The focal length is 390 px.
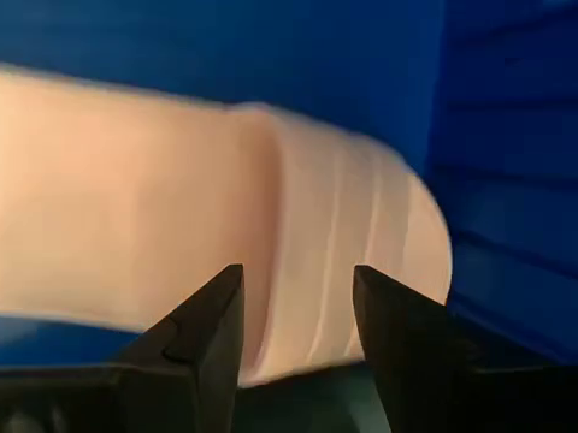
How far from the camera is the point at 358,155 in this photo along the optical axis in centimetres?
14.6

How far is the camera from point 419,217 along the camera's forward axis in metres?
0.166

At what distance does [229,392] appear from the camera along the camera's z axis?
0.271 feet

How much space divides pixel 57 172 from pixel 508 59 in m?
0.182

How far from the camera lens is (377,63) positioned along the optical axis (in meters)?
0.188

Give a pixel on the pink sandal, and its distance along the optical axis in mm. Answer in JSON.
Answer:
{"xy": [298, 241], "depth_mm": 129}

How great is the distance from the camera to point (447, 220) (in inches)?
7.88

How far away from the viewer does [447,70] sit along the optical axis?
7.80 inches

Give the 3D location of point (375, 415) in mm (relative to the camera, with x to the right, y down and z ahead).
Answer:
(41, 96, 190)

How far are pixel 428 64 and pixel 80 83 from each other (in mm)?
161

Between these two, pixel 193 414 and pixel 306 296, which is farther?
pixel 306 296

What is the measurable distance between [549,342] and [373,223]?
3.28 inches

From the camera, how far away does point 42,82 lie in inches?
4.75

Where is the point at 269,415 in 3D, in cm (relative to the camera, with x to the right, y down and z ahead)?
(-0.9, 8.9, 17.6)

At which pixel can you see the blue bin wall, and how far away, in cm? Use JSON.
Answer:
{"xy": [540, 181], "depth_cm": 15.7}

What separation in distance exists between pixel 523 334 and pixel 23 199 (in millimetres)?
194

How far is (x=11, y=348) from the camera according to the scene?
143mm

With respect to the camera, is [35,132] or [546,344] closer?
[35,132]
